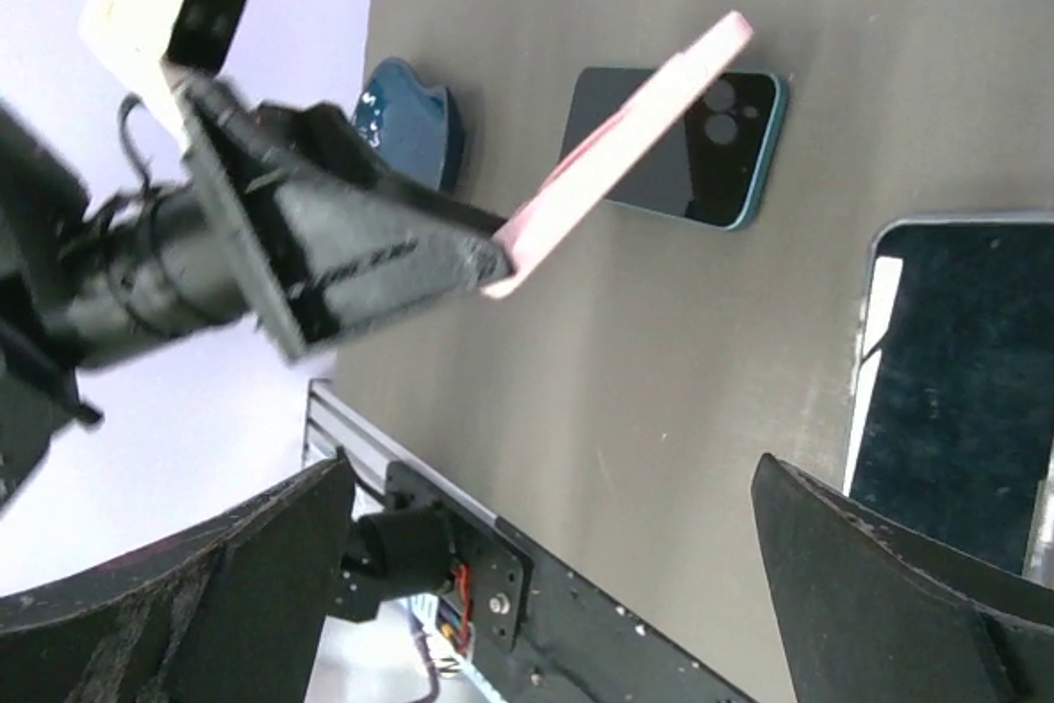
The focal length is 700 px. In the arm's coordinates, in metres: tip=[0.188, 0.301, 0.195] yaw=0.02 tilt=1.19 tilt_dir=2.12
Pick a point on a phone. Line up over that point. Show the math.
Phone: pixel (981, 302)
Spot straight below the gripper: (917, 452)
Gap right in the picture ~ 0.025 m
Gap up in the picture ~ 0.053 m
Picture right, in the arm's axes = (cos(yaw), sin(yaw)) = (cos(0.02), sin(0.02)) = (1.000, 0.020)
Picture up, in the arm's axes = (-sin(yaw), cos(yaw)) = (-0.020, 1.000)
Move = gap right * picture right + gap up * picture up = 0.025 * (1.000, 0.020) + 0.053 * (-0.020, 1.000) = (0.024, 0.053) m
Goal = tip + move = (0.188, 0.301) + (0.024, 0.053) = (0.212, 0.354) m
Distance to move = sqrt(0.024**2 + 0.053**2) = 0.058 m
Lined up already (within 0.02 m)? 0.058 >= 0.02, so no
